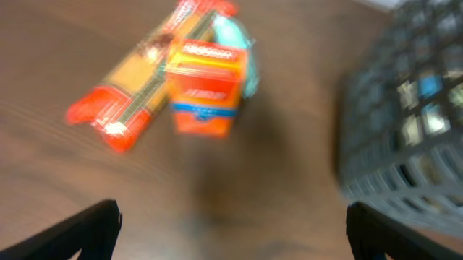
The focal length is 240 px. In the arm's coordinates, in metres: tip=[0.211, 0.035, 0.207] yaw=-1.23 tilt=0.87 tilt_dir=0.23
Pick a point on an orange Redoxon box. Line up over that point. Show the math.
Orange Redoxon box: pixel (206, 64)
Going straight down, the gripper lands at: (208, 225)
Gap right in the image ≈ -0.014 m
Gap up in the image ≈ 0.133 m
Image right, in the arm's axes = (cos(yaw), sin(yaw)) = (cos(-1.23), sin(-1.23)) = (0.334, -0.942)
Image up, in the arm's axes = (-sin(yaw), cos(yaw)) = (0.942, 0.334)
Move = gap right · image right + gap up · image up = -0.014 · (0.334, -0.942) + 0.133 · (0.942, 0.334) = (0.121, 0.058) m
Target = tip + move = (0.211, 0.035) + (0.121, 0.058) = (0.332, 0.093) m
Distance to move = √(0.121² + 0.058²) = 0.134 m
Lined up to begin with (within 0.02 m)? 0.134 ≥ 0.02, so no
